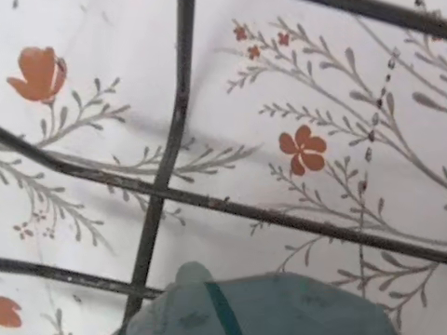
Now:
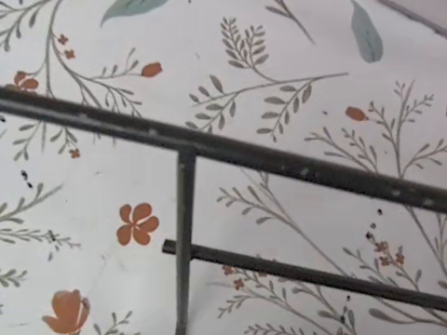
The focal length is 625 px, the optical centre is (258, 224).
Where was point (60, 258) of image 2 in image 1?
[27, 5]
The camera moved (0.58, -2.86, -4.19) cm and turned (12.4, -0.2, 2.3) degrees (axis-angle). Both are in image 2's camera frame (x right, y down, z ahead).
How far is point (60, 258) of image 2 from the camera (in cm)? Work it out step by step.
Same point in image 1: (27, 5)
Lens distortion: small, but non-square pixels can throw off triangulation
Depth ≈ 23.6 cm
